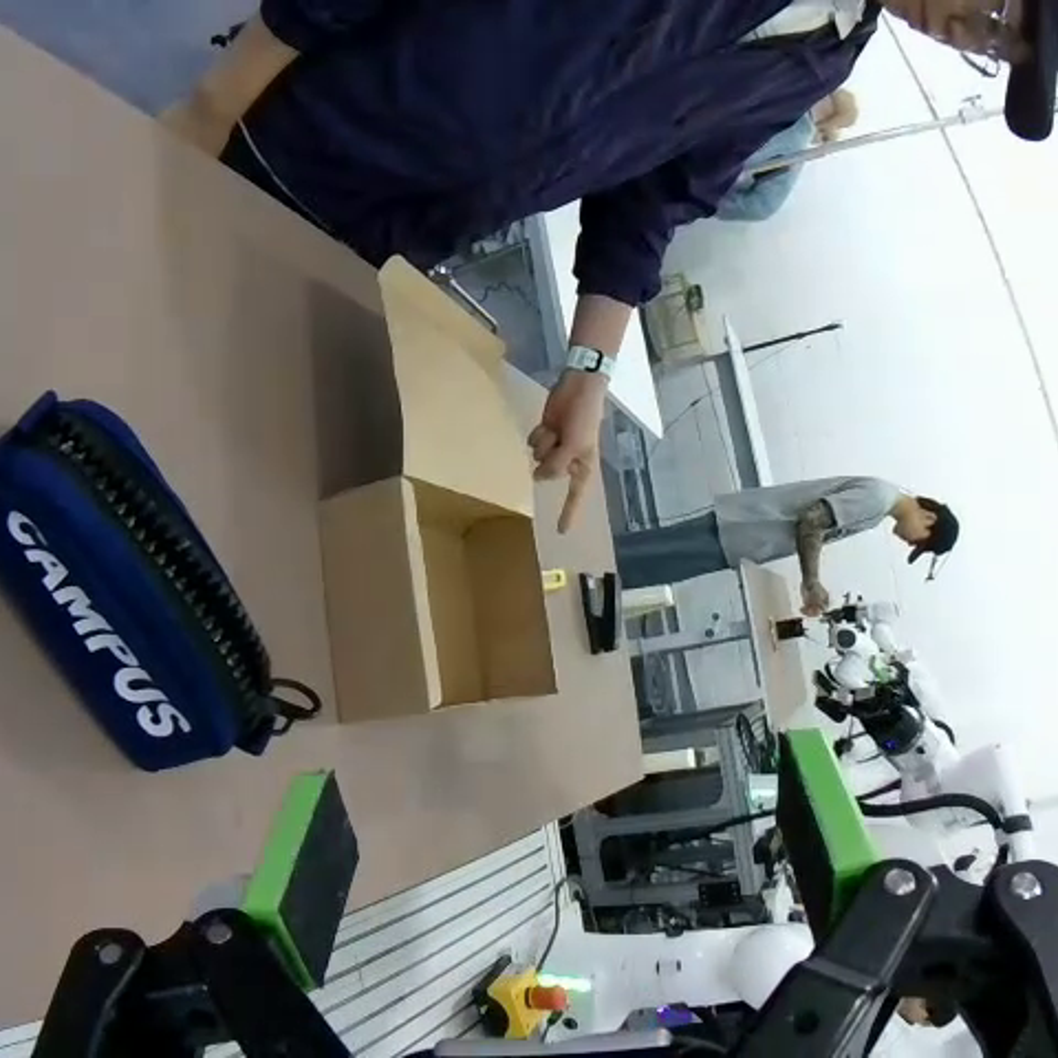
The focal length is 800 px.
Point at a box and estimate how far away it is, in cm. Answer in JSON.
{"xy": [402, 538], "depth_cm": 59.1}
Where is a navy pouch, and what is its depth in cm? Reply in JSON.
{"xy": [69, 512], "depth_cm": 31.5}
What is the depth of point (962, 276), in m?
3.919
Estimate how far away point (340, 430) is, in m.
0.673
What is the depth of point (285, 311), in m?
0.629
